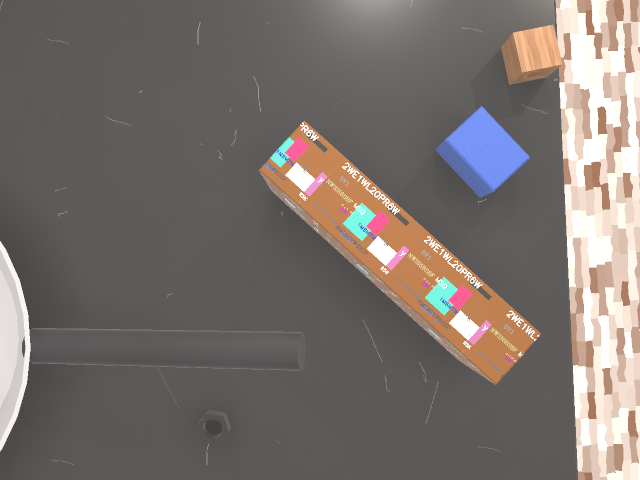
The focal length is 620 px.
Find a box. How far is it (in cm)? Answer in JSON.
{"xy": [397, 254], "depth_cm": 32.7}
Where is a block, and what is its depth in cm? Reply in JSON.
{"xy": [531, 54], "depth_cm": 40.0}
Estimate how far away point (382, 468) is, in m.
0.415
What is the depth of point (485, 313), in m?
0.326
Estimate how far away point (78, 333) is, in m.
0.373
